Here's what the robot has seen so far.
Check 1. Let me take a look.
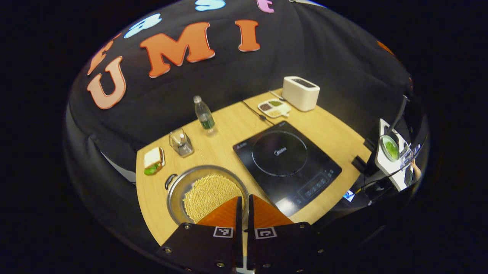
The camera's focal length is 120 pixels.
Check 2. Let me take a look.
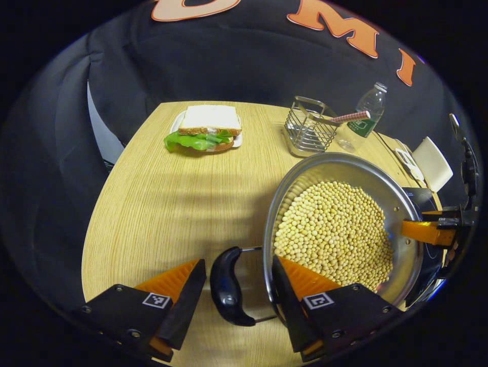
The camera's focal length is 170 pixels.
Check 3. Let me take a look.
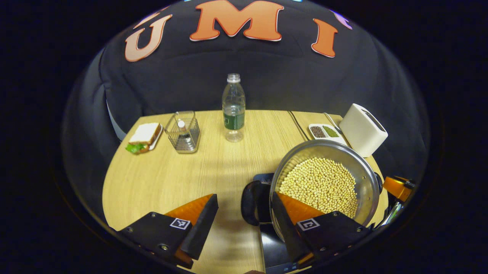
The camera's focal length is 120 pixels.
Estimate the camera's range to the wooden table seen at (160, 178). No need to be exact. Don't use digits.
twenty-six centimetres
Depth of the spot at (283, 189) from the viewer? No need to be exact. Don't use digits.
twenty-one centimetres
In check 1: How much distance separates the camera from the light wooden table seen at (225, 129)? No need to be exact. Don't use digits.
fifty-five centimetres
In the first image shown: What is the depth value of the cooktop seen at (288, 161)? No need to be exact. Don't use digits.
thirty-four centimetres
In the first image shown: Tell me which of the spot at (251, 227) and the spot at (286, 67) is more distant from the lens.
the spot at (286, 67)
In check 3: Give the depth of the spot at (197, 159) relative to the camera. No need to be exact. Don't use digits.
thirty-three centimetres
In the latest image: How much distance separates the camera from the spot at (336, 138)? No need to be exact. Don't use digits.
thirty-eight centimetres
